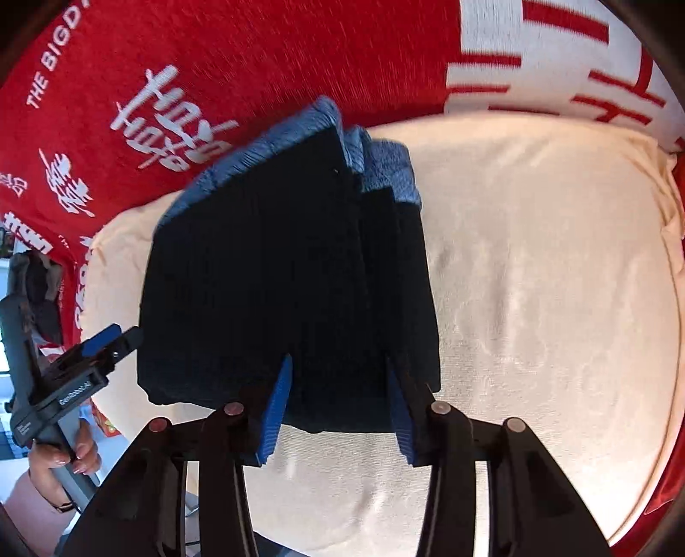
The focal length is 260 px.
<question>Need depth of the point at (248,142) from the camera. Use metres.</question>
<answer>Its depth is about 0.229 m.</answer>
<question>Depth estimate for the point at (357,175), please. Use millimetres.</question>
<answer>The depth is 143 mm.</answer>
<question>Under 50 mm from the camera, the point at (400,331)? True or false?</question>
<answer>False.</answer>
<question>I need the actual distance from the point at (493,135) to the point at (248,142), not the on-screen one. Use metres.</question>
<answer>Best guess: 0.232 m.</answer>
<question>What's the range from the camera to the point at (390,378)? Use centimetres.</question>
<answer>Depth: 10.6 cm.</answer>
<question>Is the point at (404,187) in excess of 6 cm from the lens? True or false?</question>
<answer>True.</answer>
